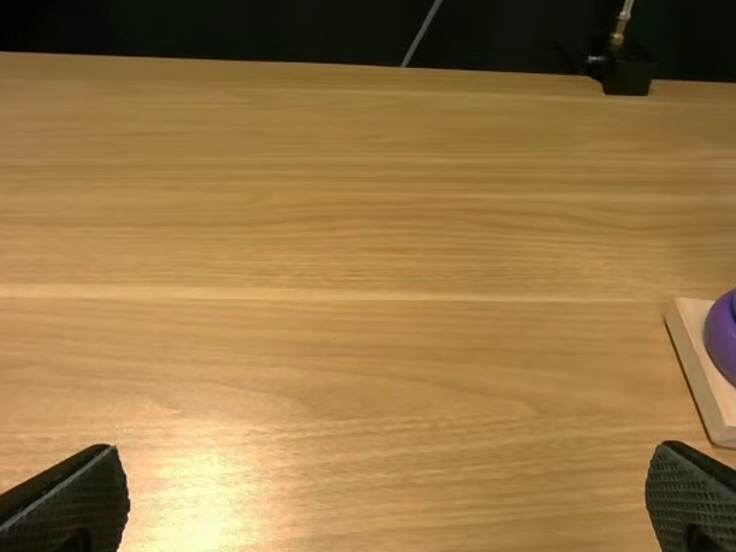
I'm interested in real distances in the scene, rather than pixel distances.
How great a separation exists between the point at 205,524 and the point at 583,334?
0.686ft

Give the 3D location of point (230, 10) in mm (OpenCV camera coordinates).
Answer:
(-146, -281, 591)

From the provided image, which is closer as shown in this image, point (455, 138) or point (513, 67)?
point (455, 138)

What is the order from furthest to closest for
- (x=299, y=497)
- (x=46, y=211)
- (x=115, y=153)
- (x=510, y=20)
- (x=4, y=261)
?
(x=510, y=20)
(x=115, y=153)
(x=46, y=211)
(x=4, y=261)
(x=299, y=497)

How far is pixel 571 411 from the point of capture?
0.259 metres

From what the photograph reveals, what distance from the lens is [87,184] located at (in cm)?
39.0

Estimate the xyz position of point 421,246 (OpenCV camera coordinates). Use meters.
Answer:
(0.034, -0.018, 0.351)

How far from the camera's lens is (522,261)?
345 mm

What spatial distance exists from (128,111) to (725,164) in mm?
507

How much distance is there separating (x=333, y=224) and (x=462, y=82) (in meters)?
0.276

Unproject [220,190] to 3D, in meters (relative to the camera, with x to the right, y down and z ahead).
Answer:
(-0.104, -0.060, 0.392)

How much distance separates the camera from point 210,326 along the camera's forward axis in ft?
0.959

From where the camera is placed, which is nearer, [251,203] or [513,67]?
[251,203]

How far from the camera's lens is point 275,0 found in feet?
1.924

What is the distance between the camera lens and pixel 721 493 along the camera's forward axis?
0.067 metres

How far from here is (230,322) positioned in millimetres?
296

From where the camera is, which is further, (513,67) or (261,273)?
(513,67)

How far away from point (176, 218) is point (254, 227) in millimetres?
52

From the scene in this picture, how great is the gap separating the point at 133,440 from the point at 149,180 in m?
0.218

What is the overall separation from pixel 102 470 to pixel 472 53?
25.03 inches

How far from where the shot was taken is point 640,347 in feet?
0.957

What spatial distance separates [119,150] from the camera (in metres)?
0.428

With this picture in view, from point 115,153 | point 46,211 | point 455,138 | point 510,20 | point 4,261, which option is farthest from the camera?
point 510,20
